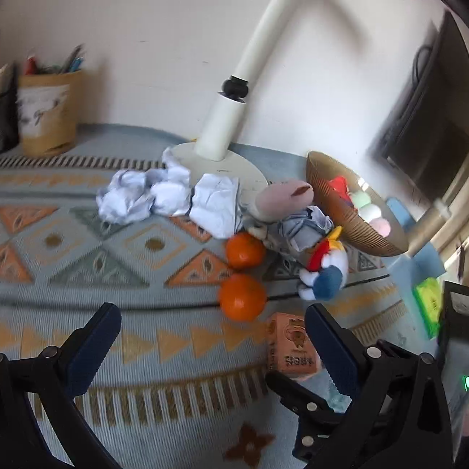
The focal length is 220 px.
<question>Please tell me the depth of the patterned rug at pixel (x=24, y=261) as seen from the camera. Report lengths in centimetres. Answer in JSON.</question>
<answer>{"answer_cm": 14.0}</answer>
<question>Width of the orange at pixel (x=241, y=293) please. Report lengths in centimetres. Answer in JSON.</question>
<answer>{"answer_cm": 3.8}</answer>
